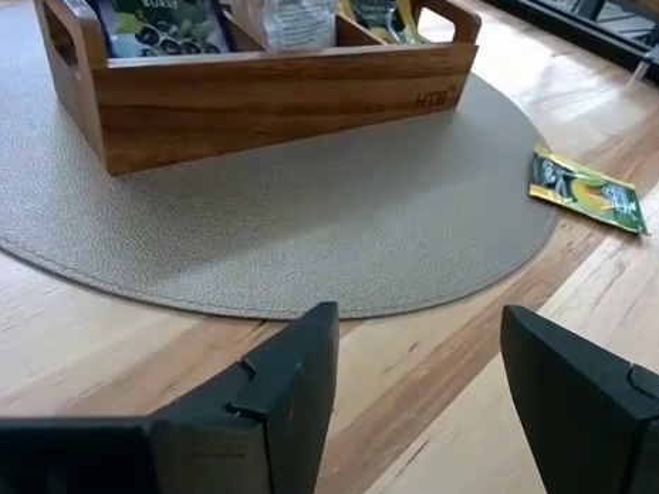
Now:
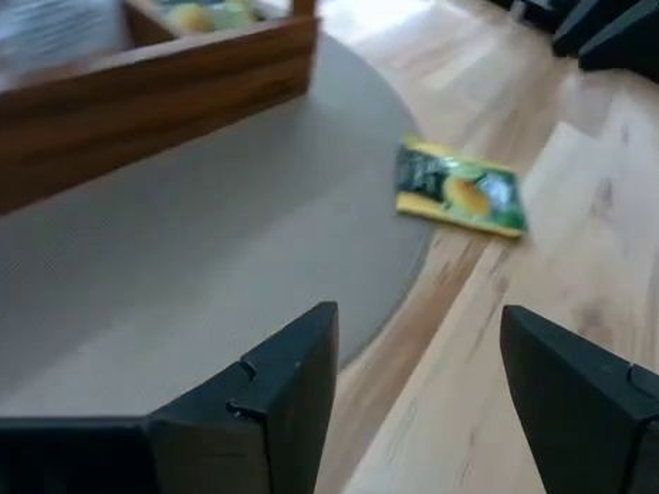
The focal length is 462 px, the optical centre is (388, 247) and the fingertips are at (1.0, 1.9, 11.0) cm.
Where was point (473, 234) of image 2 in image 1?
[595, 225]
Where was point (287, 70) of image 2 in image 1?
[446, 83]
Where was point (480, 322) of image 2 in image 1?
[597, 292]
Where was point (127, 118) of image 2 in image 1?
[333, 96]
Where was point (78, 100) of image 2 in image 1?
[310, 74]
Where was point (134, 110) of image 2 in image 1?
[339, 90]
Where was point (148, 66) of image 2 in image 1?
[357, 58]
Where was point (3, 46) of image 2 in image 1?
[270, 36]
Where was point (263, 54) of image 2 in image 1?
[433, 66]
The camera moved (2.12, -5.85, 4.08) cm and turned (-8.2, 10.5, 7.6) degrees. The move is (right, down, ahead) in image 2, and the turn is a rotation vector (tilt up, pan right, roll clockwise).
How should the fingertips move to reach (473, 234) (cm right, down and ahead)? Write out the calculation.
In image 1: (595, 225)
Lens distortion: small
With the camera's turn undone = (595, 225) rotated by (8.2, -10.5, -7.6) degrees = (495, 140)
Parallax in y = 140 − 234 = -94 px
Pixels from centre = 140 − 247 = -107 px
Depth = (focal length × move down − pixels from centre × move ahead) / parallax = (462 × (-5.85) − (-107) × 4.08) / (-94) = (-2702.7 − (-436.56)) / (-94) = -2266.14 / (-94) = 24.1 cm
Right of the camera = (x − centre x) × depth / focal length = (473 − 388) × 24.1 / 462 = 4.4 cm
Down from the camera = (y − centre y) × depth / focal length = (234 − 247) × 24.1 / 462 = -0.7 cm
Offset = (right, down, depth) − fingertips = (4.4, -0.7, 24.1) − (1.0, 1.9, 11.0) = (3.4, -2.6, 13.1) cm
Between the fingers? no
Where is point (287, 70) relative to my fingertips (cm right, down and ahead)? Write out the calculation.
In image 1: (446, 83)
Lens distortion: small
With the camera's turn undone = (446, 83) rotated by (8.2, -10.5, -7.6) degrees = (334, 3)
Parallax in y = 3 − 70 = -67 px
Pixels from centre = 3 − 247 = -244 px
Depth = (focal length × move down − pixels from centre × move ahead) / parallax = (462 × (-5.85) − (-244) × 4.08) / (-67) = (-2702.7 − (-995.52)) / (-67) = -1707.18 / (-67) = 25.5 cm
Right of the camera = (x − centre x) × depth / focal length = (287 − 388) × 25.5 / 462 = -5.6 cm
Down from the camera = (y − centre y) × depth / focal length = (70 − 247) × 25.5 / 462 = -9.8 cm
Offset = (right, down, depth) − fingertips = (-5.6, -9.8, 25.5) − (1.0, 1.9, 11.0) = (-6.6, -11.7, 14.5) cm
Between the fingers? no
